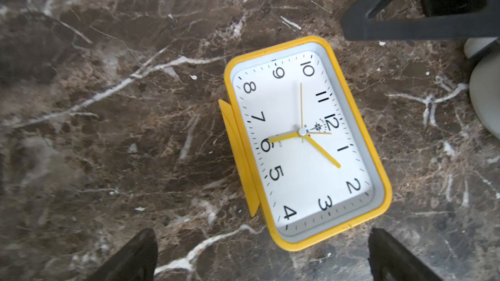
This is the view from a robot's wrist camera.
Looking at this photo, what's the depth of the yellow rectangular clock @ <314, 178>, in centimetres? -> 17.3cm.
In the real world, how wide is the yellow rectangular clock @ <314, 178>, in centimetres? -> 10.8cm.
